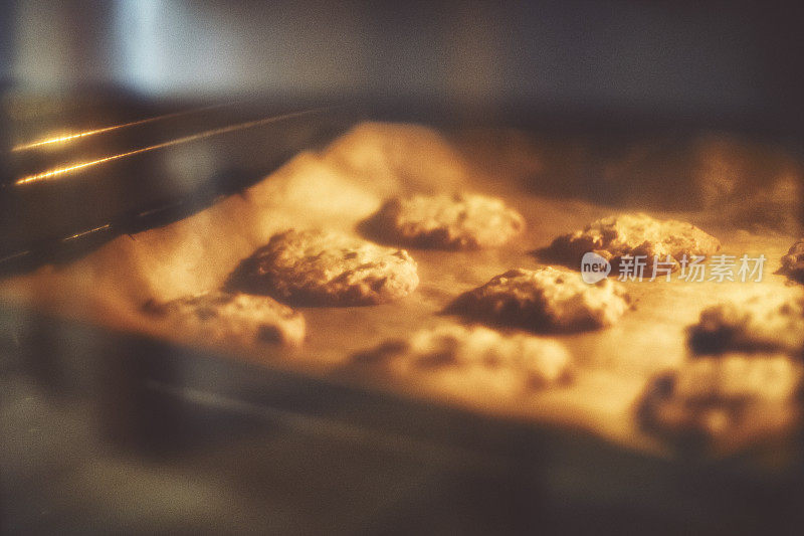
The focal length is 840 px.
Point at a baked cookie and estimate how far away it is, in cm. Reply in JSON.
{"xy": [474, 359], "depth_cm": 26.6}
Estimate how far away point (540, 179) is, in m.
0.339
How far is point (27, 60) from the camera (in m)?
0.364
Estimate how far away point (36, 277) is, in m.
0.302
